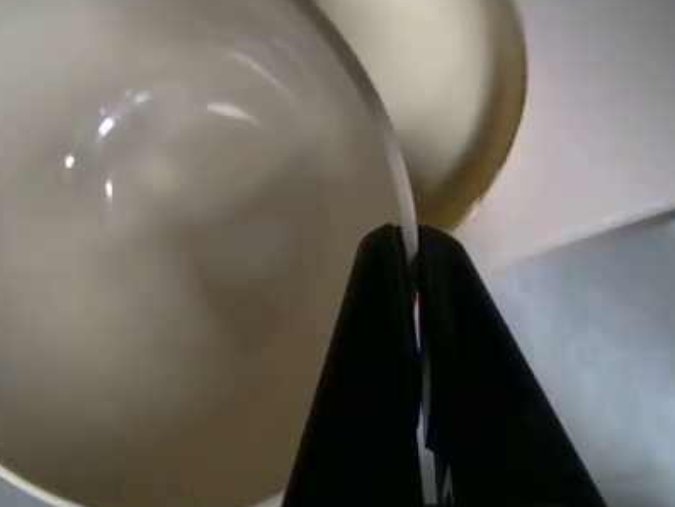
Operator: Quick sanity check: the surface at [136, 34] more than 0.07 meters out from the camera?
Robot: Yes
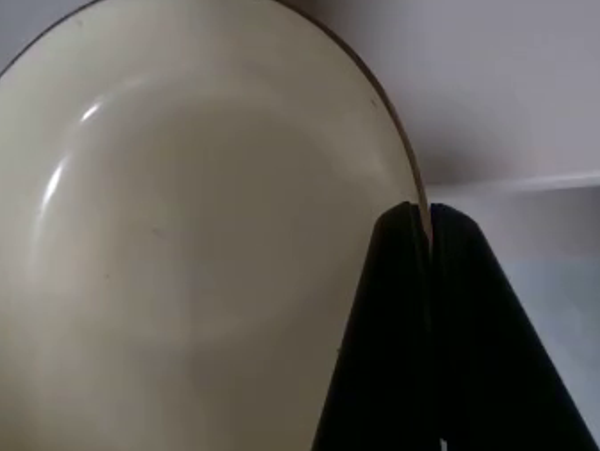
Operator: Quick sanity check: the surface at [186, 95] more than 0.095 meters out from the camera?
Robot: Yes
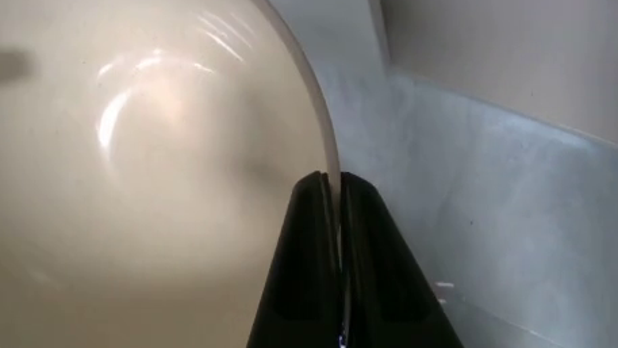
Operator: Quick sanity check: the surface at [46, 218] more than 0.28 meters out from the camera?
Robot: No
